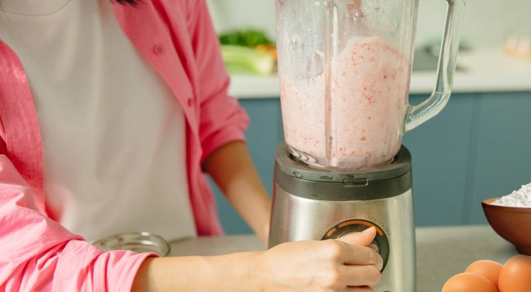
viewer distance to point <28, 211> ... 41.7 in
straight-line distance the brown egg at pixel <486, 270> to point <191, 196> ... 21.8 in
d(point <48, 38>, point <28, 211>) ... 11.1 in
closest between point <365, 221> and point <191, 196> ... Point <365, 221>
depth at the brown egg at pixel <486, 270> ... 43.4 in
